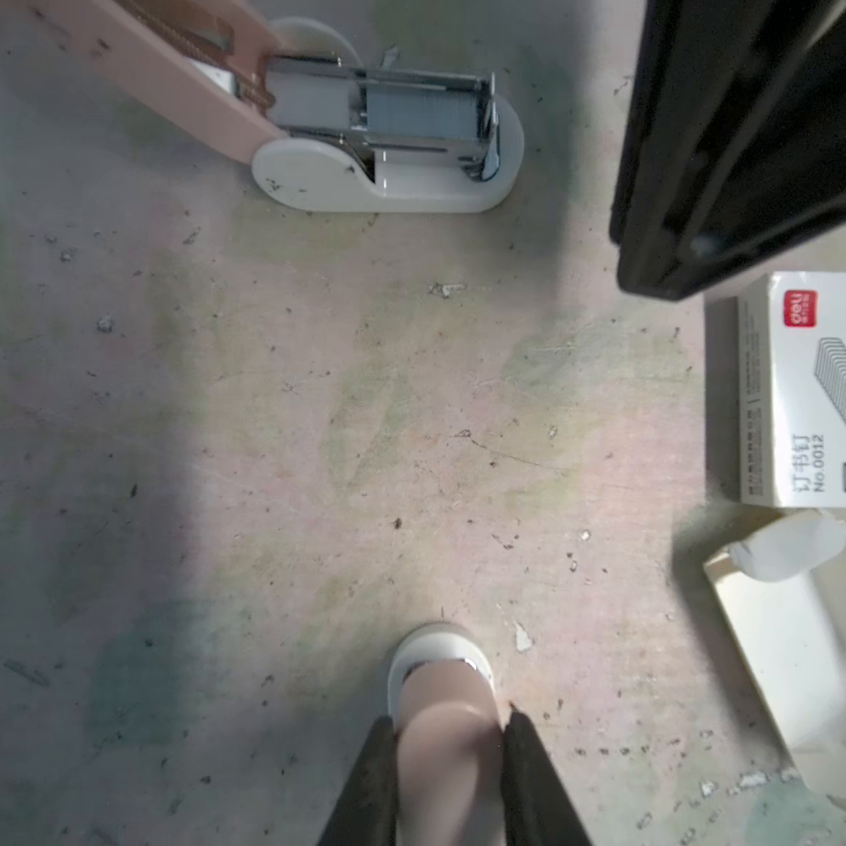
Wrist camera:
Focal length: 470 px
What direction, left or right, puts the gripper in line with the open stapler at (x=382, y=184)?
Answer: left
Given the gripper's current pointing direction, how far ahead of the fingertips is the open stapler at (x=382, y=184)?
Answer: 70 mm or so.
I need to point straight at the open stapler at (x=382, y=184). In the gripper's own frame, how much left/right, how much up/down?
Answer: The gripper should go 15 mm to the left and 91 mm up.
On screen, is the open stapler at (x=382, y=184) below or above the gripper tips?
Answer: The open stapler at (x=382, y=184) appears above the gripper tips in the image.
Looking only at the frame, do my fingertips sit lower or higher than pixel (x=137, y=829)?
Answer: In the frame, the fingertips appear higher than pixel (x=137, y=829).
